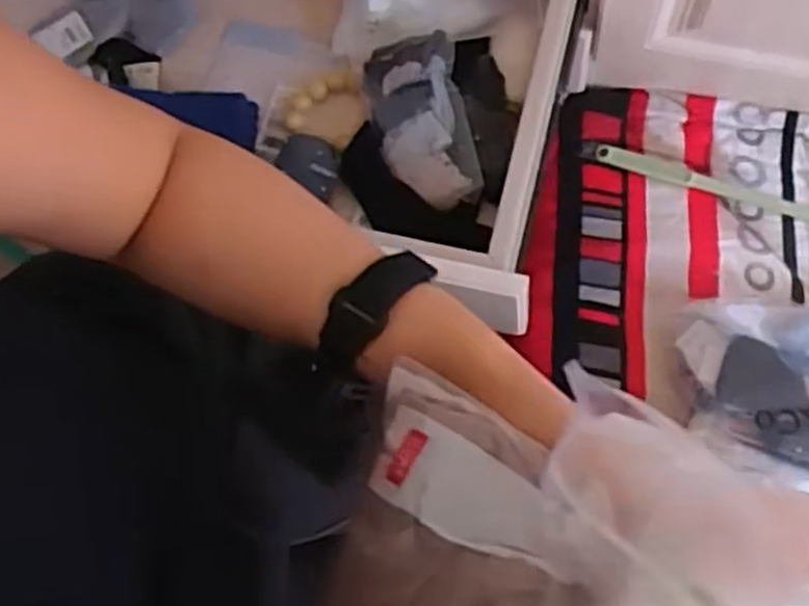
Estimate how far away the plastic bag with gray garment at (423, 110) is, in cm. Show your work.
Opposite edges: (408, 39), (446, 211)
True size ≈ 17.3 cm
Size in pixels = √((446 - 408)² + (211 - 39)²) = 176 px
Focal length ≈ 820 px
Depth = focal length · true size / size in pixels = 820 · 17.3 / 176 = 80.6 cm
